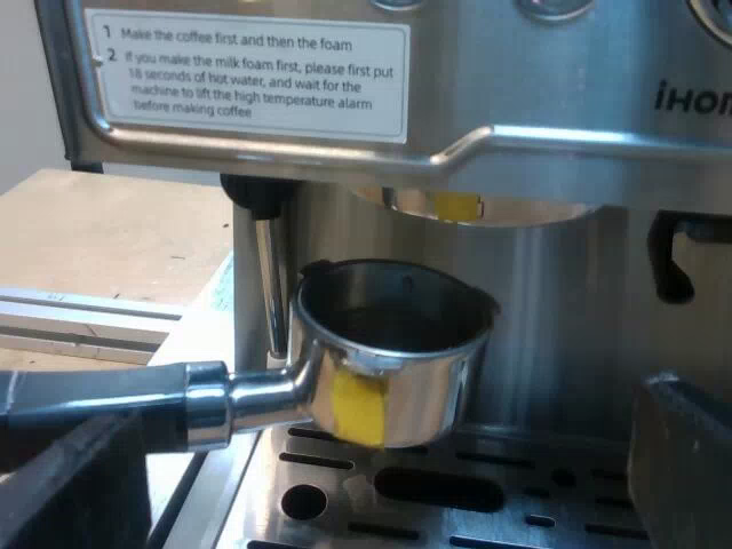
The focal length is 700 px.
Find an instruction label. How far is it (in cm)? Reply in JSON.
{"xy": [257, 74], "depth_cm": 15.3}
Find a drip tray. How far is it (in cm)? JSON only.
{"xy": [316, 491], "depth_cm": 30.1}
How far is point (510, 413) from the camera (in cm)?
33.6
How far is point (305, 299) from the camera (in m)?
0.224
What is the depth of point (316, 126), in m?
0.157
